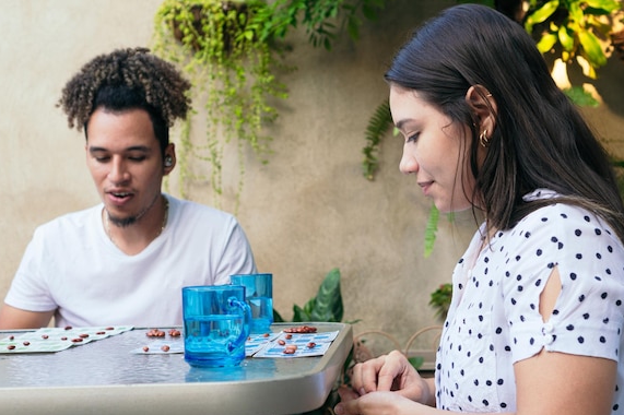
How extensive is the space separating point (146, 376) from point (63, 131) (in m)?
2.82

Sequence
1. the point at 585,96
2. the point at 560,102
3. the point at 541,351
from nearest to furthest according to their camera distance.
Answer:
the point at 541,351 < the point at 560,102 < the point at 585,96

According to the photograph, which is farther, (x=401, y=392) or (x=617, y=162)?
(x=617, y=162)

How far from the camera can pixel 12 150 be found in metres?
3.84

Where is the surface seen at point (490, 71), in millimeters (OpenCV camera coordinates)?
(285, -218, 1331)

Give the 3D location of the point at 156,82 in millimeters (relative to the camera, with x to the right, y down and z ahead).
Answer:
(-494, -399, 2657)

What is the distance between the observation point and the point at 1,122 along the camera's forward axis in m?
3.85

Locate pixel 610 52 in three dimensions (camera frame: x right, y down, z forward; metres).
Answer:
(1.34, -0.69, 3.71)

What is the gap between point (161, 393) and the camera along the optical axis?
3.58 feet

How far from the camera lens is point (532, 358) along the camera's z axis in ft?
3.75

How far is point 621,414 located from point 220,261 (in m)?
1.49

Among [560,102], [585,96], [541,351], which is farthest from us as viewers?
[585,96]

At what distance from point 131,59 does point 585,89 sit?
201 cm

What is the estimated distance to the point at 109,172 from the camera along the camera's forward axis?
2.52 metres

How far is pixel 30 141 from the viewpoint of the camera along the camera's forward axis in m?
3.84

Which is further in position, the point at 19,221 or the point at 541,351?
the point at 19,221

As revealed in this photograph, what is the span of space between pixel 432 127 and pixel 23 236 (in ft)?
9.58

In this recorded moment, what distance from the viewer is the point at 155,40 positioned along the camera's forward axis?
3.81 m

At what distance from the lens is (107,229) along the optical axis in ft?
8.53

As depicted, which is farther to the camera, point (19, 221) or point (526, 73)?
point (19, 221)

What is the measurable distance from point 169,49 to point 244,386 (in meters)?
2.94

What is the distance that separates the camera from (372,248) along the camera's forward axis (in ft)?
12.4

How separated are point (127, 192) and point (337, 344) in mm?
1172
